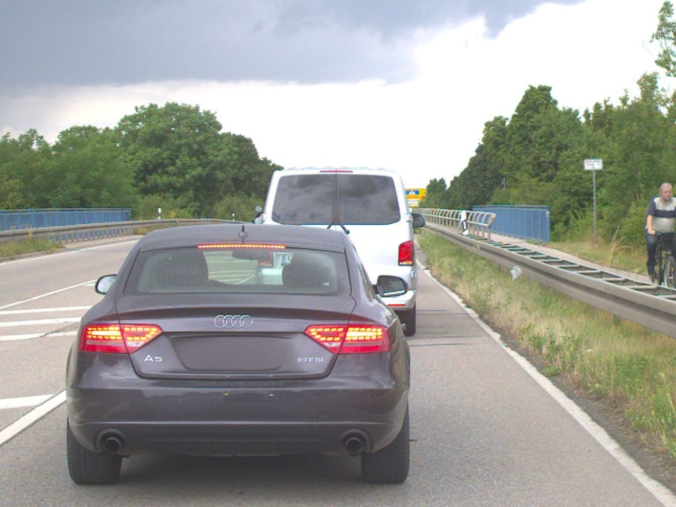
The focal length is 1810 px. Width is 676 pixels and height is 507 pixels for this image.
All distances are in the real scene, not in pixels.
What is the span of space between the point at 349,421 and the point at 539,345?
1051 cm

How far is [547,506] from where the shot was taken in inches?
363

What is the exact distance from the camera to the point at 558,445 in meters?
11.6

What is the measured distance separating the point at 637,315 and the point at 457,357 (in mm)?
2309

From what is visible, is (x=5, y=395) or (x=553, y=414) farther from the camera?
(x=5, y=395)

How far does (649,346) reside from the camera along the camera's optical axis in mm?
16490

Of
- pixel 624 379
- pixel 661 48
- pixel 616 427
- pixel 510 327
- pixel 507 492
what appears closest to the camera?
pixel 507 492

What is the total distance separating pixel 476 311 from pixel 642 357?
10.6 m

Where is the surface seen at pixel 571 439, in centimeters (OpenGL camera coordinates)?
(153, -121, -1191)

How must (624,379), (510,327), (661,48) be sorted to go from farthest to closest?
(661,48) > (510,327) > (624,379)

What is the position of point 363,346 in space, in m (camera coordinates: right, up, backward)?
(0.13, -0.45, -8.90)

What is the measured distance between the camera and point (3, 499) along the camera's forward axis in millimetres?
9397

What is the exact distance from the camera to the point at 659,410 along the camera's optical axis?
1207 centimetres

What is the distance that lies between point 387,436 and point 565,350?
26.7ft

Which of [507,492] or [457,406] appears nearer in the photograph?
[507,492]

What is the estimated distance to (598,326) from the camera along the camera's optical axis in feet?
61.5

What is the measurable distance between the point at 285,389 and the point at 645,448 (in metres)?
3.39

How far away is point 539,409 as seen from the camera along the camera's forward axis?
44.7 ft

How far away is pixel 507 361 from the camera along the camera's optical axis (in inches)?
702

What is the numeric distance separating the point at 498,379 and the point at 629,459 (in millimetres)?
4923

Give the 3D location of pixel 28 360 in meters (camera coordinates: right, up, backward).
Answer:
(-2.99, -1.02, -17.58)

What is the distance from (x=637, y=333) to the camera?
17574 millimetres
